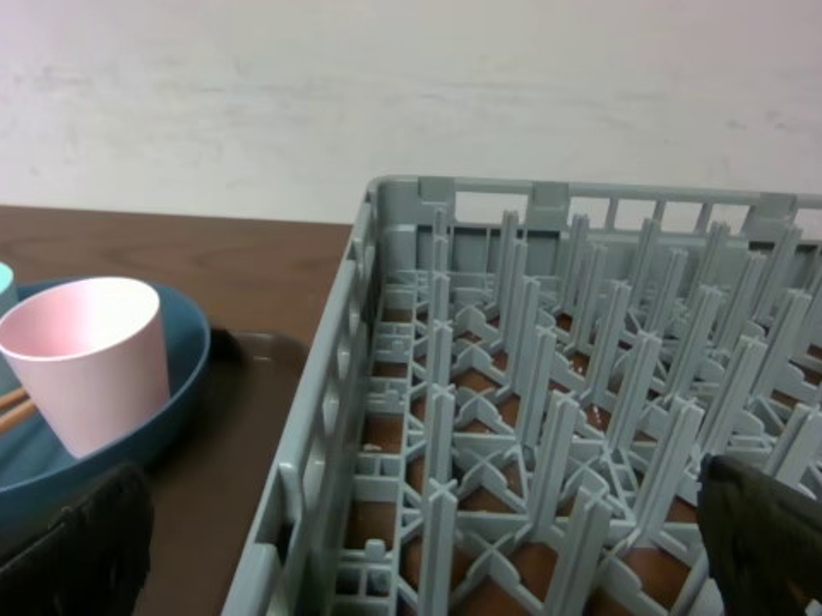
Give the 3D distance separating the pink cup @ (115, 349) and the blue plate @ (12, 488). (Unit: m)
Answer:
I get 0.070m.
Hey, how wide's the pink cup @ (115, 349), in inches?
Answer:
roughly 2.8in
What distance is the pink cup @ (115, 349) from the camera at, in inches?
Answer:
Around 10.3in.
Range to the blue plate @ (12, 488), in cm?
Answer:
Around 23.7cm.
